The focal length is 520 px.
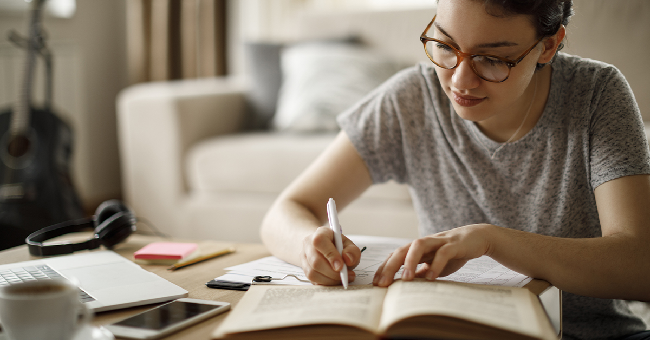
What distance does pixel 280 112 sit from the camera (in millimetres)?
2180

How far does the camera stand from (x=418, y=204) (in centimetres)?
107

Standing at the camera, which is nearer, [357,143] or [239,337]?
[239,337]

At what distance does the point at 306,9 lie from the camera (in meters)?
3.16

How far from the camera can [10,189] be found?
1.80m

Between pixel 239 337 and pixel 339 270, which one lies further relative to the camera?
pixel 339 270

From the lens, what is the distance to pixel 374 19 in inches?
91.3

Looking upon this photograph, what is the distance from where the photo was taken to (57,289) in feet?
1.65

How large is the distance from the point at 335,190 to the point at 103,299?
47 cm

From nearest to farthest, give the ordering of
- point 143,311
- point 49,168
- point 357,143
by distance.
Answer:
1. point 143,311
2. point 357,143
3. point 49,168

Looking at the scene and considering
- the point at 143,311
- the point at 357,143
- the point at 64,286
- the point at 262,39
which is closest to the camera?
the point at 64,286

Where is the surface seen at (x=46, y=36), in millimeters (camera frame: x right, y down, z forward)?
(-1098, -529, 2072)

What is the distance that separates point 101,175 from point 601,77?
2698 millimetres

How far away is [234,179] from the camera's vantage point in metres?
1.99

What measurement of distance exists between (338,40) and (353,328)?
6.33 feet

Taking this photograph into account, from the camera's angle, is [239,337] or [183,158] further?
[183,158]

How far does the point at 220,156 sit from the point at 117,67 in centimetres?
141

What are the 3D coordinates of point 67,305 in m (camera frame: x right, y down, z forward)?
(-0.24, 0.13, 0.49)

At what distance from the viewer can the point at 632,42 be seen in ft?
5.64

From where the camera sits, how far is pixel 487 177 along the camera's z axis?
0.96 metres

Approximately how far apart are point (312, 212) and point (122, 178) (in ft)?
8.01

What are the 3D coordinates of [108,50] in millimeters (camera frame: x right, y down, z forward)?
(-1221, -674, 2961)

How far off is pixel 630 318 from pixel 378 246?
1.48ft
